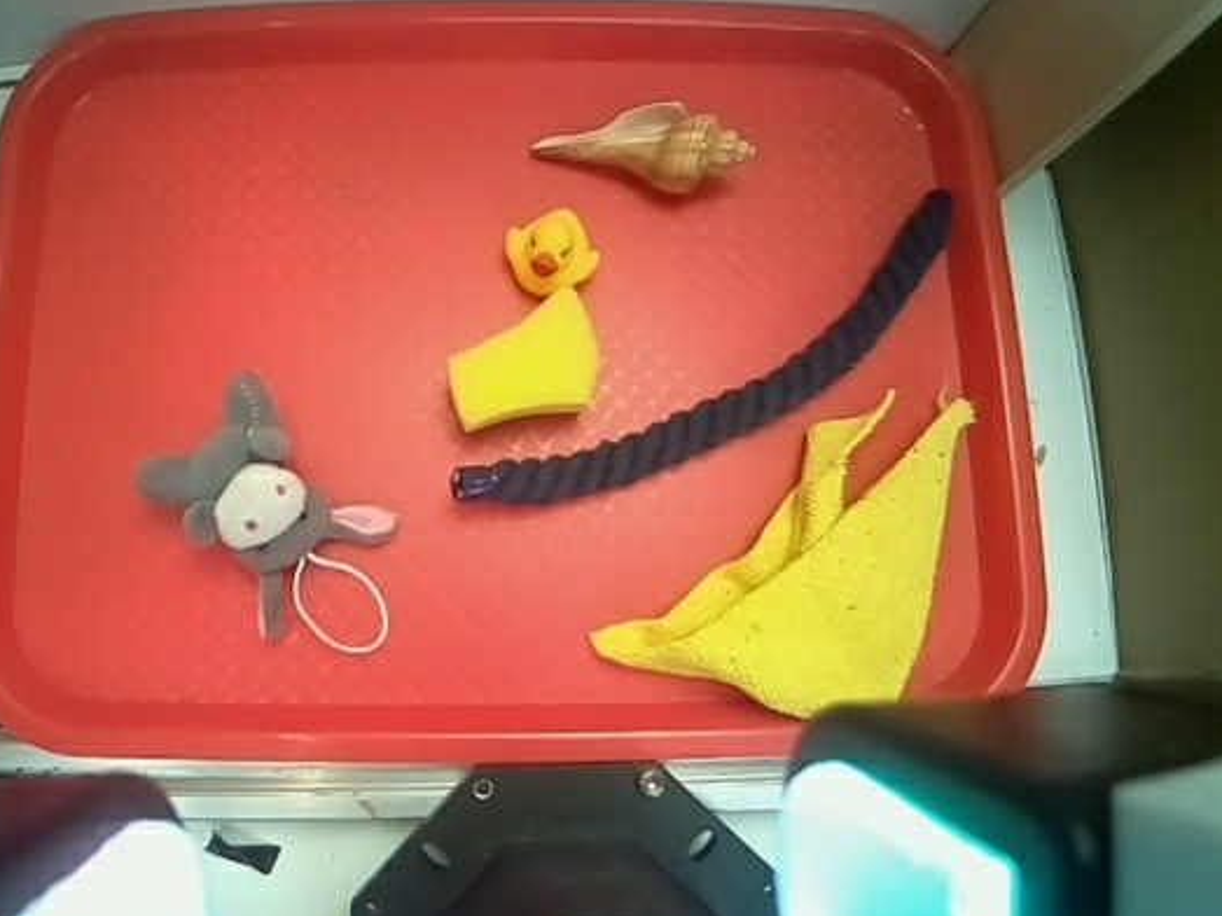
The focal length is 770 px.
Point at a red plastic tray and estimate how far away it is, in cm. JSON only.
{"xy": [211, 148], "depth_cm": 31.5}
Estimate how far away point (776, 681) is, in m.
0.278
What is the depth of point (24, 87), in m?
0.310
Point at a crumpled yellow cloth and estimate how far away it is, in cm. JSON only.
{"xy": [821, 578], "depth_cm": 27.9}
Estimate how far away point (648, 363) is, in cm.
30.8
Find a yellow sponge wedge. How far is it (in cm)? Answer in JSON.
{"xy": [524, 368], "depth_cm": 27.6}
